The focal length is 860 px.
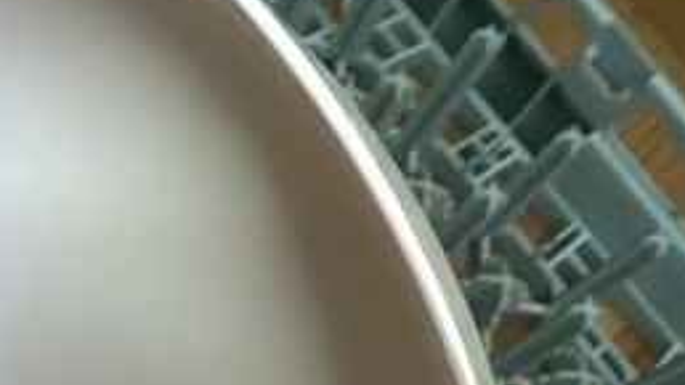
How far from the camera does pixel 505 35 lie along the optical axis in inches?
15.06

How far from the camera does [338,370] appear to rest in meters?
0.119

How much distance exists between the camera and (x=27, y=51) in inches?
5.15

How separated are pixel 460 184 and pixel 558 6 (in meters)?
0.088

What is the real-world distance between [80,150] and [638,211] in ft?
0.957

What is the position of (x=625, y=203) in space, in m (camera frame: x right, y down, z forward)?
(0.127, 0.004, 0.374)

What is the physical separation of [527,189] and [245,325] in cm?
24.1

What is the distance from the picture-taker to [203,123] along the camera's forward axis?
4.84 inches

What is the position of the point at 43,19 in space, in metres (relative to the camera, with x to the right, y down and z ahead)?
(-0.039, -0.023, 0.128)

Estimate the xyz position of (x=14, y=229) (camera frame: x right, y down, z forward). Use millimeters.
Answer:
(-46, 6, 137)

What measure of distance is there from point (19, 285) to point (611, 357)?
11.65 inches

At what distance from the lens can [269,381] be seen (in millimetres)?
124

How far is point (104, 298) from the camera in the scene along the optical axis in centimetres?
13.3

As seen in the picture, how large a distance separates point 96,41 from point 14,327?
0.045 metres

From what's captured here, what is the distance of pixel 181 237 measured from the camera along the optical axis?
128 mm

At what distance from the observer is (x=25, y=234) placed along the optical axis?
13.7cm

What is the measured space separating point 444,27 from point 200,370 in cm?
30.1

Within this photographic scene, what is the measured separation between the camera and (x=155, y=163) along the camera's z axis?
12.8 cm
